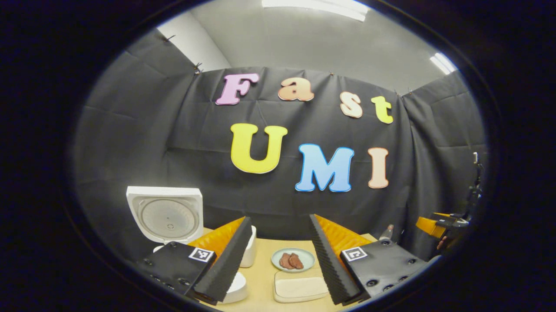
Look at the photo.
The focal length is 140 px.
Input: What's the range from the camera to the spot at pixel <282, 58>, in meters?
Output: about 1.844m
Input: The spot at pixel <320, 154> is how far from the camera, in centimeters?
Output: about 82.5cm
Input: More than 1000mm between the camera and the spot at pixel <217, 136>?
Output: nope
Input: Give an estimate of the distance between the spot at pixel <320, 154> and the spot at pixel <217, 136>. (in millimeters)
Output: about 678mm
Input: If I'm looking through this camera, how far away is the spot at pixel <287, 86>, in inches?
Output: about 35.3in
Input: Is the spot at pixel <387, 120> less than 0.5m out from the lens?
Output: nope
